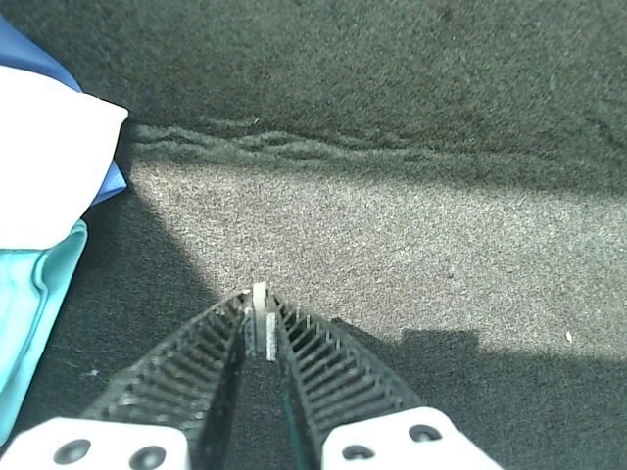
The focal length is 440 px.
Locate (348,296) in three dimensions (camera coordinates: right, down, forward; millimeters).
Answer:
(21, 32, 207)

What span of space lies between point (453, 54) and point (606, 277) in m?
0.124

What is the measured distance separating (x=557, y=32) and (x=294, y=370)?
0.173 meters

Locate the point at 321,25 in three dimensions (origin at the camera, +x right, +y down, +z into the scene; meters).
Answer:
(0.007, -0.081, 0.179)

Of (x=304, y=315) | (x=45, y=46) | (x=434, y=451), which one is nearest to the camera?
(x=434, y=451)

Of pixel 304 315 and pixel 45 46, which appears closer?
pixel 304 315

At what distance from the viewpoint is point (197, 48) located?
0.592ft

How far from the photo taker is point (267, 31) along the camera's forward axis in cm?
17.9

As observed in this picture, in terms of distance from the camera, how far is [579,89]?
18.6 cm

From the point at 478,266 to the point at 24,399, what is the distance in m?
0.221

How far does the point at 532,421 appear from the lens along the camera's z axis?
22.3 cm

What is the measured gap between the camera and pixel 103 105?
0.177m

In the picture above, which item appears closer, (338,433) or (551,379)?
(338,433)

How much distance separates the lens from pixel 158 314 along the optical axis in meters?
0.209

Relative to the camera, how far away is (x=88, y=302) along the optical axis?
0.678 ft

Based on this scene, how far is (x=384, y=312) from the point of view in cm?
20.9

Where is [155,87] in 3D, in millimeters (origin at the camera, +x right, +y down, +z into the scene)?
(-61, -58, 184)

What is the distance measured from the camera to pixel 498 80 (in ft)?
0.607

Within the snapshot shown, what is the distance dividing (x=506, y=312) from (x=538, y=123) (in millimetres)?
86

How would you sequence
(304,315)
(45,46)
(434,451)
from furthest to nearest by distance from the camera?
1. (45,46)
2. (304,315)
3. (434,451)

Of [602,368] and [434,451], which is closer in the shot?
[434,451]

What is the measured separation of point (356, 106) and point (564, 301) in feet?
0.434

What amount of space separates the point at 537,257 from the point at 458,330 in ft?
0.161
